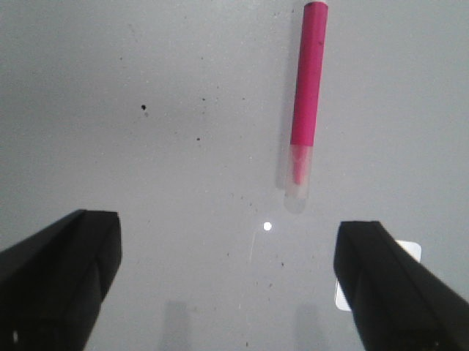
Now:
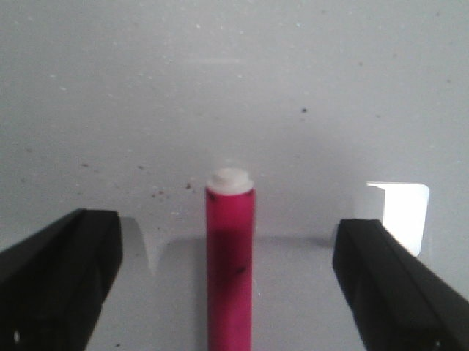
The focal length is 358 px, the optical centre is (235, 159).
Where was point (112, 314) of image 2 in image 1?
[234, 86]
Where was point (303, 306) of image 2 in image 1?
[340, 88]
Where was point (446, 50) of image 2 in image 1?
out of view
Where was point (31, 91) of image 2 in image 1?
out of view
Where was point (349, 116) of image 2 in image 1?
out of view
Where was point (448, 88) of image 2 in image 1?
out of view
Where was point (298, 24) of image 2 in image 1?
out of view
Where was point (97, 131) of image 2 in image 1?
out of view
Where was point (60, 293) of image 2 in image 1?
on the gripper
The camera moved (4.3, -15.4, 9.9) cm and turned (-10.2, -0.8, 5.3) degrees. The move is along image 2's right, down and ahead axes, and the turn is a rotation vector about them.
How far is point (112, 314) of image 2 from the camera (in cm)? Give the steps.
Same point in image 1: (234, 86)
Lens distortion: small
Corrected for the turn = (234, 86) rotated by (10.2, 0.8, -5.3) degrees = (229, 17)
Parallax in y = 17 - 314 = -297 px
Pixels from centre = 17 - 159 = -142 px
Depth = (focal length * move down - pixels from centre * move ahead) / parallax = (358 * (-15.4) - (-142) * 9.9) / (-297) = (-5513.2 - (-1405.8)) / (-297) = -4107.4 / (-297) = 13.8 cm
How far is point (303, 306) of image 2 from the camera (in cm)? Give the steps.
Same point in image 1: (340, 88)
Lens distortion: small
Corrected for the turn = (340, 88) rotated by (10.2, 0.8, -5.3) degrees = (341, 8)
Parallax in y = 8 - 306 = -298 px
Pixels from centre = 8 - 159 = -151 px
Depth = (focal length * move down - pixels from centre * move ahead) / parallax = (358 * (-15.4) - (-151) * 9.9) / (-298) = (-5513.2 - (-1494.9)) / (-298) = -4018.3 / (-298) = 13.5 cm
